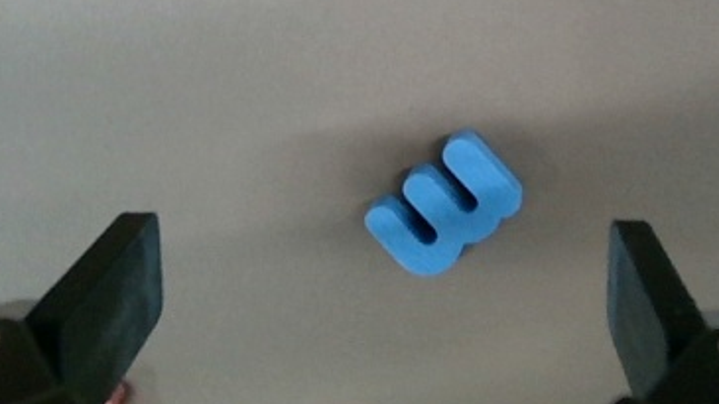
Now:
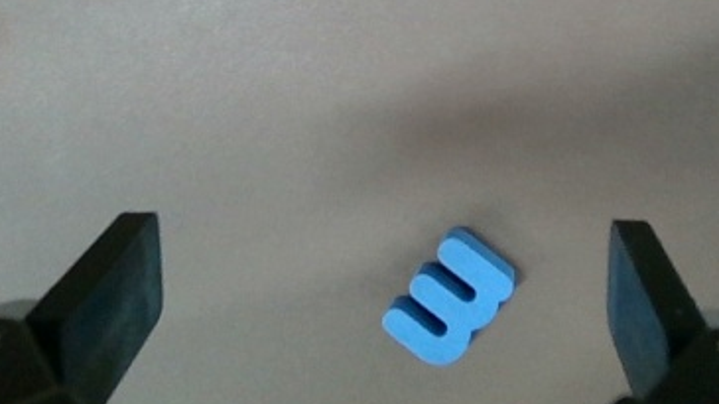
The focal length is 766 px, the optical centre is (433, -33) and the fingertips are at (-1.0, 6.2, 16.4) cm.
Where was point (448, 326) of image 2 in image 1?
[438, 234]
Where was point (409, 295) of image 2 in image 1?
[401, 194]
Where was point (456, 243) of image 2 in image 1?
[465, 145]
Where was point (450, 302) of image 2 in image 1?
[446, 209]
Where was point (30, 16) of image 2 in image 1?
out of view
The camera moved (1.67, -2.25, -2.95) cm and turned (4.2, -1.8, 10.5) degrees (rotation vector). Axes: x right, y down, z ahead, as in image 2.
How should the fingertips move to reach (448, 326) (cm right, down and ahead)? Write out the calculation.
Same point in image 1: (438, 234)
Lens distortion: small
Without the rotation = (438, 234) rotated by (-4.2, 1.8, -10.5) degrees = (518, 291)
Disparity in x = 518 - 448 = 70 px
Pixels from centre = 518 - 433 = 85 px
Depth = (focal length · move right - pixels from centre · move ahead) / disparity = (766 · 1.67 - 85 · (-2.95)) / 70 = (1279.22 - (-250.75)) / 70 = 1529.97 / 70 = 21.9 cm
Right of the camera = (x - centre x) · depth / focal length = (448 - 433) · 21.9 / 766 = 0.4 cm
Down from the camera = (y - centre y) · depth / focal length = (326 - (-33)) · 21.9 / 766 = 10.3 cm
Offset = (right, down, depth) - fingertips = (0.4, 10.3, 21.9) - (-1.0, 6.2, 16.4) = (1.4, 4.1, 5.5) cm
Would closing now pinch that exact spot? no
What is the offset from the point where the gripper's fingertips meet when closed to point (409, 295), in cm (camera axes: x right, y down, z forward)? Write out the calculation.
Same point in image 1: (401, 194)
Lens distortion: small
Without the rotation = (401, 194) rotated by (-4.2, 1.8, -10.5) degrees = (473, 256)
Disparity in x = 473 - 409 = 64 px
Pixels from centre = 473 - 433 = 40 px
Depth = (focal length · move right - pixels from centre · move ahead) / disparity = (766 · 1.67 - 40 · (-2.95)) / 64 = (1279.22 - (-118)) / 64 = 1397.22 / 64 = 21.8 cm
Right of the camera = (x - centre x) · depth / focal length = (409 - 433) · 21.8 / 766 = -0.7 cm
Down from the camera = (y - centre y) · depth / focal length = (295 - (-33)) · 21.8 / 766 = 9.3 cm
Offset = (right, down, depth) - fingertips = (-0.7, 9.3, 21.8) - (-1.0, 6.2, 16.4) = (0.3, 3.1, 5.4) cm
Would closing now pinch that exact spot? no
